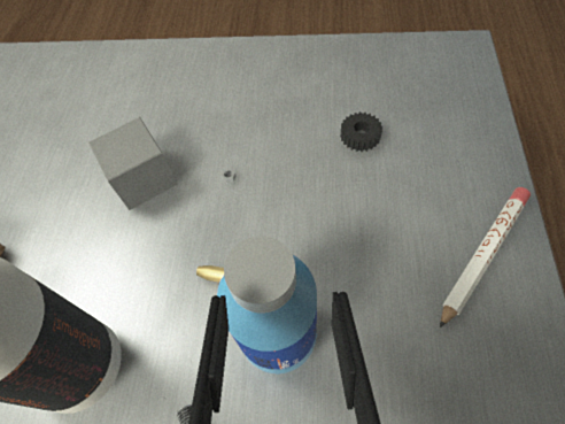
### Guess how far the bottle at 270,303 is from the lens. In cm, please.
17.4 cm

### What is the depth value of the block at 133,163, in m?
0.292 m

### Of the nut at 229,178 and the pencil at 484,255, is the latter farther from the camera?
no

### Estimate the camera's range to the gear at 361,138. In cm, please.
33.0 cm

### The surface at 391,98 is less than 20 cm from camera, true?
no

